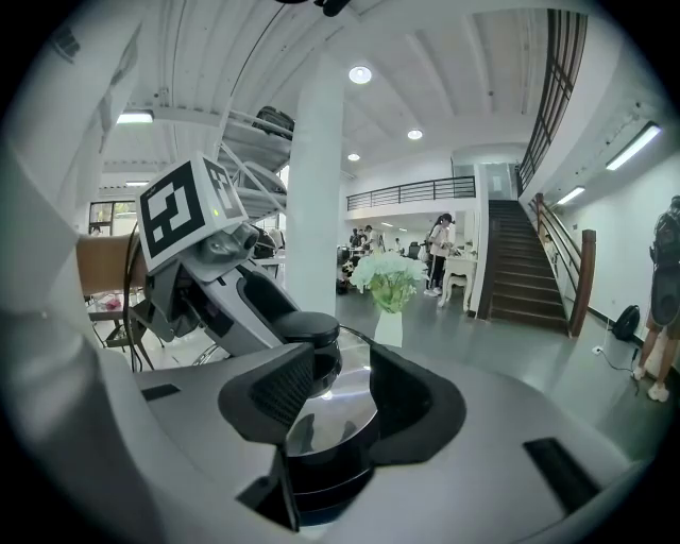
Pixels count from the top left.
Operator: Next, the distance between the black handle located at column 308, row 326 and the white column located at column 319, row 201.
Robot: 86.4 centimetres
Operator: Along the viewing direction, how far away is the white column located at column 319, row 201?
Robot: 88.8 centimetres
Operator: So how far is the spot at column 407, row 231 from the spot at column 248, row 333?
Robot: 737.1 centimetres
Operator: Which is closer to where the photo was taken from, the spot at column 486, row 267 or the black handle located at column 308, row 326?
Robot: the black handle located at column 308, row 326
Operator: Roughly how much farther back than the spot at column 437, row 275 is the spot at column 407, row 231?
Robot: 381.8 centimetres
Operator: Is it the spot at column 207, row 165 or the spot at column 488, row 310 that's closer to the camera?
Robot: the spot at column 207, row 165
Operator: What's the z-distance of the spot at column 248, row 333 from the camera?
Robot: 9.8 centimetres
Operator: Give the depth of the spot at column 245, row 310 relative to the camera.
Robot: 10.9 centimetres
